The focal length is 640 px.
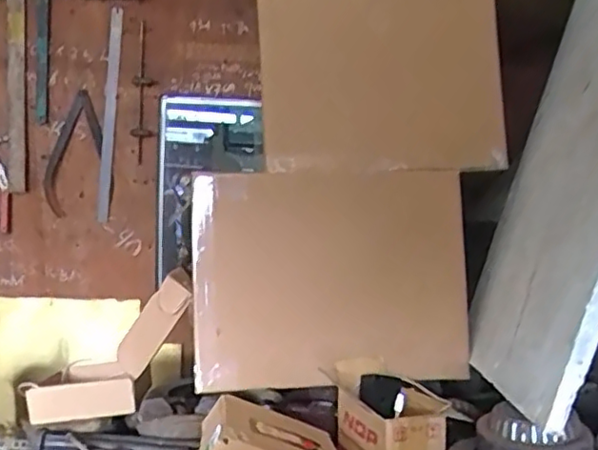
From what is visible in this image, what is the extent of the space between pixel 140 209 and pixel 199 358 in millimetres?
738

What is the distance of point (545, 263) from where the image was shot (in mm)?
1120

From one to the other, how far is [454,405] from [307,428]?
259 millimetres

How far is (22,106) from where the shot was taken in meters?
1.729

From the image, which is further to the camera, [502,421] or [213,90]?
[213,90]

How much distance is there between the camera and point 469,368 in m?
1.228

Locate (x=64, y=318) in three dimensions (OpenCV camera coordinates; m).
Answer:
(-0.692, 0.277, 1.886)

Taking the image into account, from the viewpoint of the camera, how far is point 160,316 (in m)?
1.256

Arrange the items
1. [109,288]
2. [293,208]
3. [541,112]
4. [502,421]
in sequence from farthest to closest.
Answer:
[109,288] > [293,208] > [541,112] > [502,421]

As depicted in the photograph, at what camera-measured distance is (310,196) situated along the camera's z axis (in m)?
1.598

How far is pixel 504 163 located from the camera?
1.258m

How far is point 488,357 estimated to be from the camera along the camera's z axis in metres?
1.122

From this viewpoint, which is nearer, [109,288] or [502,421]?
[502,421]

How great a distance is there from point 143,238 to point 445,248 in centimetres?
90.5

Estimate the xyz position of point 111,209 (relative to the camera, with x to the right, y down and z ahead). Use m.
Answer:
(-0.521, -0.044, 1.780)

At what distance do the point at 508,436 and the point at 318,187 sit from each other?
0.810 metres

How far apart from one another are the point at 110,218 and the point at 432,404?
1.077 m

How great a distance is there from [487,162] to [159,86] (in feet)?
3.033

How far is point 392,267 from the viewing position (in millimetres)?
1403

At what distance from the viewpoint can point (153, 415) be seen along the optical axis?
1.250 m

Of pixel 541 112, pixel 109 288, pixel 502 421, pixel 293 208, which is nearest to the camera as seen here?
pixel 502 421

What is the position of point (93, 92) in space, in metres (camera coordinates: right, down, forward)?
(-0.554, -0.358, 1.726)
